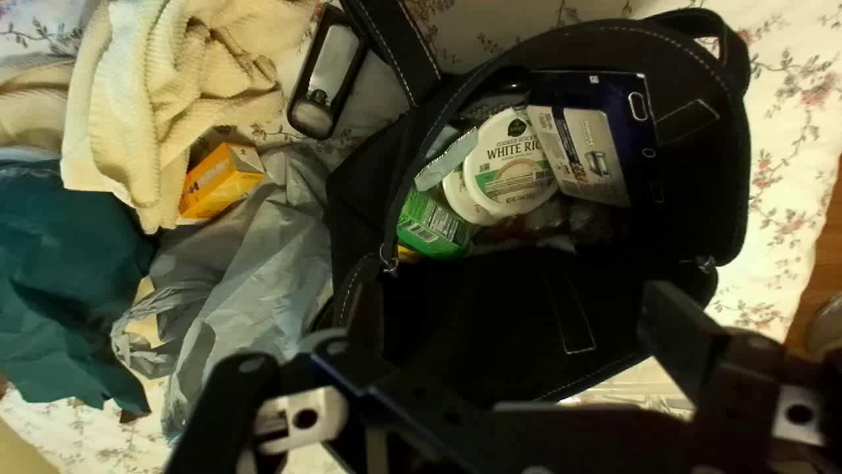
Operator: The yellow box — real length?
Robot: 12.8 centimeters.
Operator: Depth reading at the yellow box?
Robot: 56.5 centimeters.
